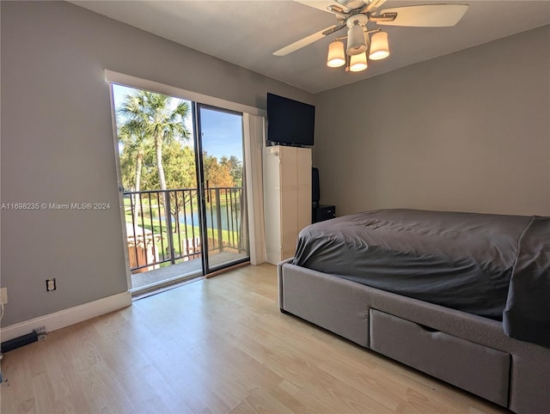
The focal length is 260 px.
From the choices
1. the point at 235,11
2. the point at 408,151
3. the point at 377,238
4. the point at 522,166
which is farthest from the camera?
the point at 408,151

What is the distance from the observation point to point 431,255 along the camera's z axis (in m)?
1.44

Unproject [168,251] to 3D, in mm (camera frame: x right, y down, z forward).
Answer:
(-1508, 624, 3674)

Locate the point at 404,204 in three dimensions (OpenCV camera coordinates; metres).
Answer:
(1.72, -0.03, 3.47)

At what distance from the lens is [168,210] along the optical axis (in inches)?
142

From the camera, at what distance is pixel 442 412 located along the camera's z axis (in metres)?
1.23

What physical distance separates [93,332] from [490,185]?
3970mm

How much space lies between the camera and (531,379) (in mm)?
1107

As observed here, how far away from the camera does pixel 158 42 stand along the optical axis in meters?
2.47

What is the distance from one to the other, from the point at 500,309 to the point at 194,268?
311 centimetres

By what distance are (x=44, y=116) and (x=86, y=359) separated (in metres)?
1.70

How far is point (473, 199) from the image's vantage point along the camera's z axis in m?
2.95

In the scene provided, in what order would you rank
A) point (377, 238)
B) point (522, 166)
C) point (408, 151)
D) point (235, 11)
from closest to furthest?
point (377, 238), point (235, 11), point (522, 166), point (408, 151)

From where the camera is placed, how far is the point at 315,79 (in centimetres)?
366

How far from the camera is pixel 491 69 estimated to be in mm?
2730

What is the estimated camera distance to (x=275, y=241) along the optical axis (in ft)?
11.1

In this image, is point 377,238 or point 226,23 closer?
point 377,238

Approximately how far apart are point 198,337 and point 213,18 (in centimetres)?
256

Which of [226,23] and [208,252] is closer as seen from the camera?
[226,23]

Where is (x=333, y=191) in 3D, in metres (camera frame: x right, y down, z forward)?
(0.95, -0.26, 4.19)

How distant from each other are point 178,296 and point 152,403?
1.27 meters

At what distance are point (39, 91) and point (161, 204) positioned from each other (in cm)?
191

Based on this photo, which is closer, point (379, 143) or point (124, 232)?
point (124, 232)
